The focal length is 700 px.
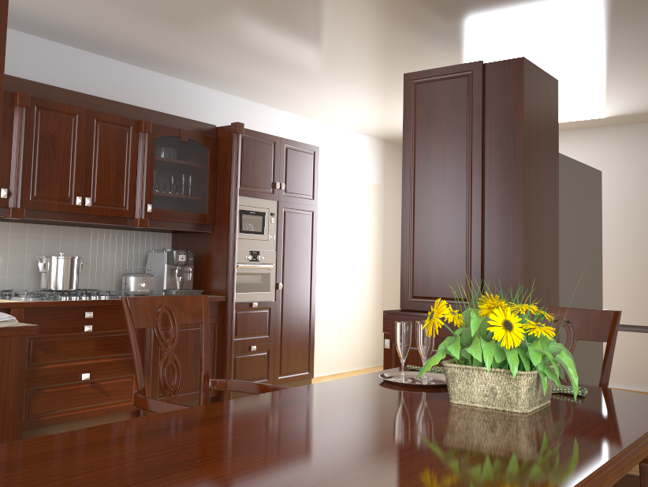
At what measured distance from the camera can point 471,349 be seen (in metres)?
1.44

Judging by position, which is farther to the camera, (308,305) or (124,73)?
(308,305)

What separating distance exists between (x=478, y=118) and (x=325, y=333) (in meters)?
3.45

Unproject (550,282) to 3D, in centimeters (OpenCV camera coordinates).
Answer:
(129, 22, 402)

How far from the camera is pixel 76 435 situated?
114cm

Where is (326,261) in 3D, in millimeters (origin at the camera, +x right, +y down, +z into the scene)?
(26, 175, 6818)

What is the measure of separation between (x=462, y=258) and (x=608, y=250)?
11.1 feet

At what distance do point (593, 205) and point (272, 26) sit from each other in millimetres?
2443

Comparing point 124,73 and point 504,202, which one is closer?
point 504,202

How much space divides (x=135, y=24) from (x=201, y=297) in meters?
2.51

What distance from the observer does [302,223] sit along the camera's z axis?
5.58 metres

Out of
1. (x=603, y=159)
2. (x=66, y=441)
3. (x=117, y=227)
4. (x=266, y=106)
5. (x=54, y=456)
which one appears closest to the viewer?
(x=54, y=456)

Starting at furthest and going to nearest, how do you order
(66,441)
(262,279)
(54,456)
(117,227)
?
1. (262,279)
2. (117,227)
3. (66,441)
4. (54,456)

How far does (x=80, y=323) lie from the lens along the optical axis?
3.95 metres

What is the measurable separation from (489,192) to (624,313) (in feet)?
11.3

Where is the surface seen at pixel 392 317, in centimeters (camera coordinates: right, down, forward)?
(38, 41, 394)

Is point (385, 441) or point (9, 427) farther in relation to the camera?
point (9, 427)

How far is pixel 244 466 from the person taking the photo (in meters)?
1.00

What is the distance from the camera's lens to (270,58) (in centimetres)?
469

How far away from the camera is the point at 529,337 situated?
4.88ft

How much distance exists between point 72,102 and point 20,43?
611mm

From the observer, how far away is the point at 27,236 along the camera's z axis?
14.1ft

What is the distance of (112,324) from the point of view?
412cm
